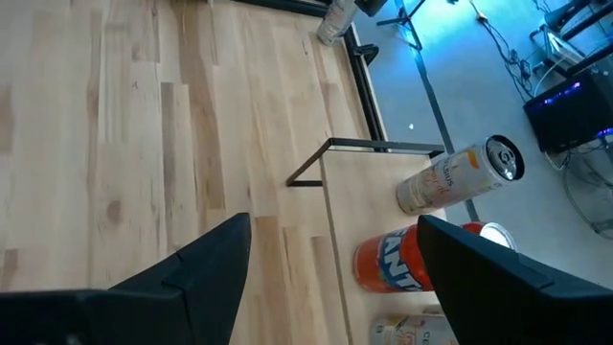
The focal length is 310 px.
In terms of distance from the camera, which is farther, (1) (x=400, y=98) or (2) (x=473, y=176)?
(1) (x=400, y=98)

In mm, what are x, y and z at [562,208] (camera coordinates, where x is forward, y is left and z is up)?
(2338, -1905, -269)

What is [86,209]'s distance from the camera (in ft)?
1.376

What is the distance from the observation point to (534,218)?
2163 mm

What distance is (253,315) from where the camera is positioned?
45.5cm

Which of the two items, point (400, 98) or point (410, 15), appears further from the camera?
point (410, 15)

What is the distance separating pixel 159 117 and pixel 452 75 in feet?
7.983

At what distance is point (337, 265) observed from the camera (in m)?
0.385

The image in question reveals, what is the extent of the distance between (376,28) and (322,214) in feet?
6.825

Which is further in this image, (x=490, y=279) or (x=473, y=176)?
(x=473, y=176)

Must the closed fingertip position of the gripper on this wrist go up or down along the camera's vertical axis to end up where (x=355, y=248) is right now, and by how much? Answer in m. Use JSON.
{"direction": "down", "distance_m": 0.078}

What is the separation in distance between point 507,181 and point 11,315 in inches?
14.64

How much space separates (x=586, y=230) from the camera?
2350 millimetres

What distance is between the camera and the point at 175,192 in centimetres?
47.4

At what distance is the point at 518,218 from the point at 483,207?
32.9 cm

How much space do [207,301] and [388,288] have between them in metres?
0.303

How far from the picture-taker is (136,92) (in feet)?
1.657

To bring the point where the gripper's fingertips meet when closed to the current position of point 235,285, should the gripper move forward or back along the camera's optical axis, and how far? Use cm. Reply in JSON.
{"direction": "back", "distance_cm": 2.1}

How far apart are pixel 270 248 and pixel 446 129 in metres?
1.961

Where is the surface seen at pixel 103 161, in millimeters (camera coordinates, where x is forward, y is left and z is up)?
(449, 305, 17)

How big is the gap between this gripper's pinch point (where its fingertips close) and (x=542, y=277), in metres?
0.059

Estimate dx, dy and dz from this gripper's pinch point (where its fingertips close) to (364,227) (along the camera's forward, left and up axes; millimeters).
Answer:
(302, -58, -54)

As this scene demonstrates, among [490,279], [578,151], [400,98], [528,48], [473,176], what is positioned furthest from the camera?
[528,48]

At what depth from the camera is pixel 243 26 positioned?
645 millimetres

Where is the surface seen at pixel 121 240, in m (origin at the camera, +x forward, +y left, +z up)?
(0.423, 0.263, -0.092)

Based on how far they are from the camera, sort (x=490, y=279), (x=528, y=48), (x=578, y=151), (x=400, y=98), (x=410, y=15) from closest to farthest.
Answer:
(x=490, y=279) < (x=400, y=98) < (x=410, y=15) < (x=578, y=151) < (x=528, y=48)

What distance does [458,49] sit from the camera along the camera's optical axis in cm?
258.3
